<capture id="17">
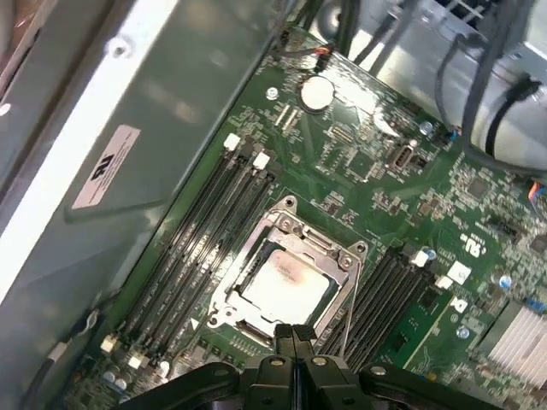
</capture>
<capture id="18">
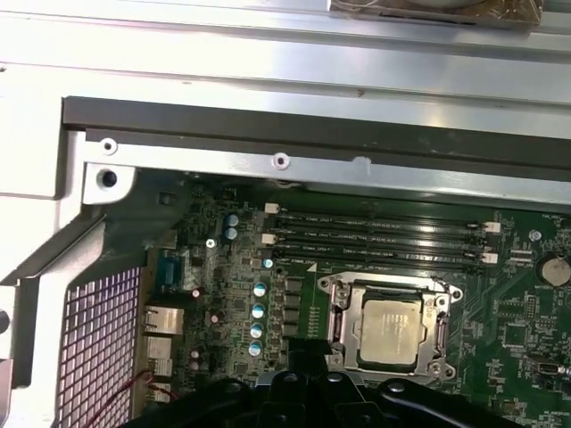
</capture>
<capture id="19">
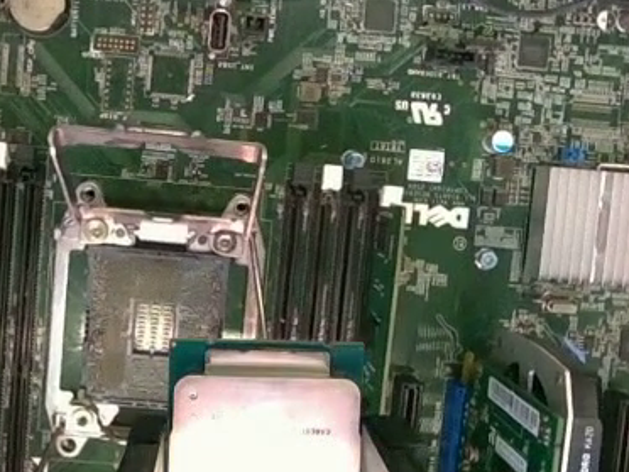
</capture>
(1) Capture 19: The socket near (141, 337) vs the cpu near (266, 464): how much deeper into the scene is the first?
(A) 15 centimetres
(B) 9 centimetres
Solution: (B)
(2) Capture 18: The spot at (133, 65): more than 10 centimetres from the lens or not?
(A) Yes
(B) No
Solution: (A)
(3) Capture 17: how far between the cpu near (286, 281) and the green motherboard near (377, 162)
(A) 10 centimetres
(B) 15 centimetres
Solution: (A)
